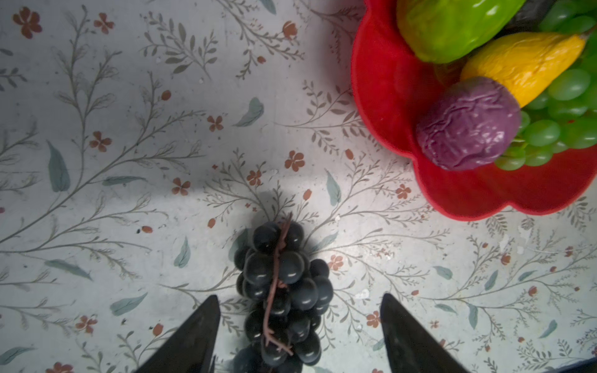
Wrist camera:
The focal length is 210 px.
1. If the gripper's lateral error is its position minus the purple ball's, with leftward positive in the camera view, is that error negative or positive?
Positive
2. Would someone who claims the fruit bowl seen at <396, 87> lies left of the image centre be mistaken?
Yes
3. If the next step is grabbing the purple ball, which way, right or left in the camera image, should the gripper head?
Right
